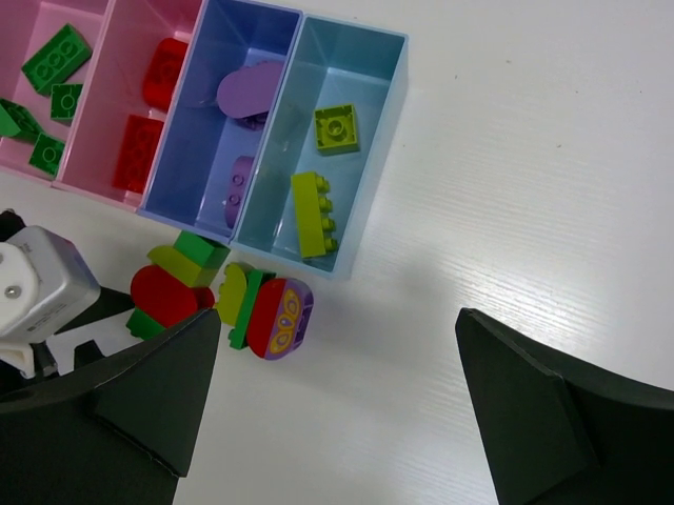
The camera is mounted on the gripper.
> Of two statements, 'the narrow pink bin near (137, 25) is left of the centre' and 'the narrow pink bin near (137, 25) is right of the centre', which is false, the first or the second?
the second
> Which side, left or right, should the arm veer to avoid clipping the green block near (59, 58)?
right
